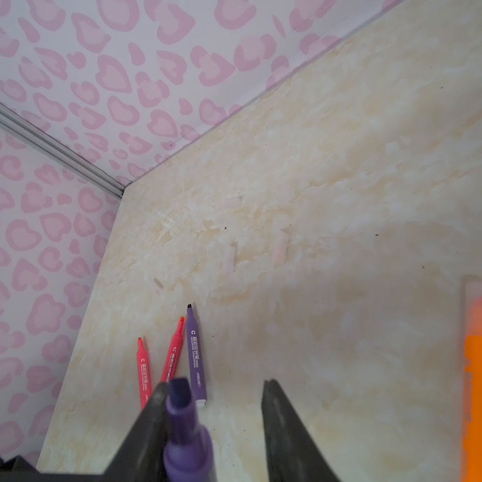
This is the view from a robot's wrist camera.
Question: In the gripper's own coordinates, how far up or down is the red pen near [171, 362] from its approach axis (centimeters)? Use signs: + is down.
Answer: +21.1

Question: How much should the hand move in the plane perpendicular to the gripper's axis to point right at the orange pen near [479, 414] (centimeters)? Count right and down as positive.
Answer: +16.2, +7.4

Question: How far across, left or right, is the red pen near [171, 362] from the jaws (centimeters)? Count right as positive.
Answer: -5.7

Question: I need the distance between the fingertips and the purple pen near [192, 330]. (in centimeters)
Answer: 27.3

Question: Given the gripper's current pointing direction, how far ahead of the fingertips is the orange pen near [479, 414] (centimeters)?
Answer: 3.9

